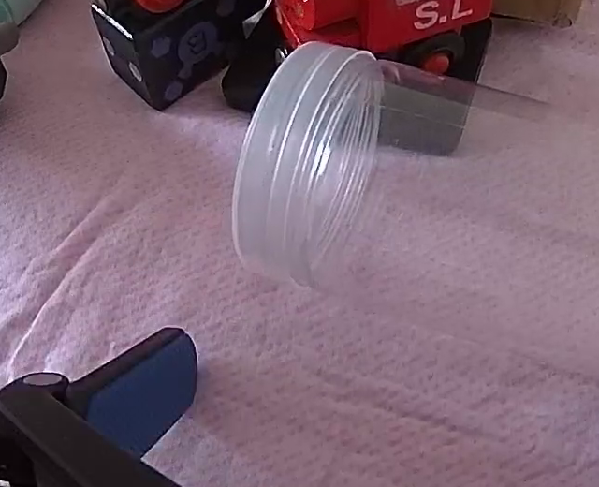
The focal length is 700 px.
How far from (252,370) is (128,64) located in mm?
95

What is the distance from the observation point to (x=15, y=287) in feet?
0.580

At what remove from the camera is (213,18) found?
19.1cm

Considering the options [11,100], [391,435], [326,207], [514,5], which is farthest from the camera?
[11,100]

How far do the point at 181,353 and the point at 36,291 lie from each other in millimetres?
62

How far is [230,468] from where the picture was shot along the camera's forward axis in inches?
5.73

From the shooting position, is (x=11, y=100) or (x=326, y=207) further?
(x=11, y=100)

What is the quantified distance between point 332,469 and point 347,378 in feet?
0.069

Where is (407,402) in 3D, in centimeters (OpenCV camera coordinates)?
(2.3, 3.5, 14.8)

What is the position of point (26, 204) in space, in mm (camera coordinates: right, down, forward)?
(-79, -10, 190)

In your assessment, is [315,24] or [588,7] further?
[588,7]

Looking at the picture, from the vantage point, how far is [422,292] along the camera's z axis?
0.417ft

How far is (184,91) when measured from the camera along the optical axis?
0.202 metres

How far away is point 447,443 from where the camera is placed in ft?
0.466

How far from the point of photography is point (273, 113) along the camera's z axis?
0.422ft

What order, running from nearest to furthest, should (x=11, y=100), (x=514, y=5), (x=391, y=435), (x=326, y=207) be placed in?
(x=326, y=207) → (x=391, y=435) → (x=514, y=5) → (x=11, y=100)

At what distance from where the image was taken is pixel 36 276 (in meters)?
0.178

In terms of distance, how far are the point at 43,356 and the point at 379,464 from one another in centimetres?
8.6

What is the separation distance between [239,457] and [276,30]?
121mm

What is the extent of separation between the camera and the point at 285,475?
0.470 feet

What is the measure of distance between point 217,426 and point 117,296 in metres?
0.043

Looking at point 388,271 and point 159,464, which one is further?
point 159,464

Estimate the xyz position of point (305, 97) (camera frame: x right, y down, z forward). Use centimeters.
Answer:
(0.1, -2.7, 12.8)
